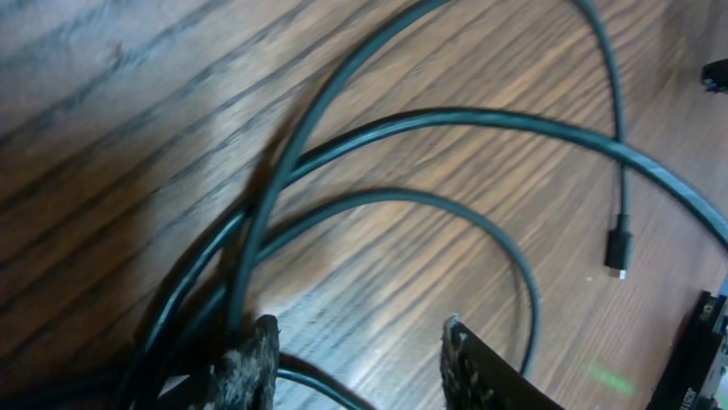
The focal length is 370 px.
the point at 94,178 depth: 74 millimetres
distance camera to the point at 265,286: 100 millimetres
the point at 441,56 depth (from camera): 125 millimetres
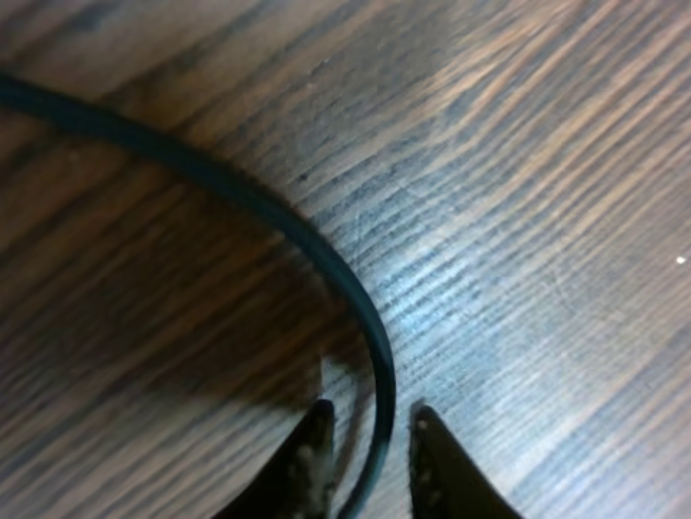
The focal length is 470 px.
the point at 632,29 depth: 83 millimetres
distance camera to the point at 518,394: 114 millimetres
the point at 146,405 depth (from camera): 92 millimetres
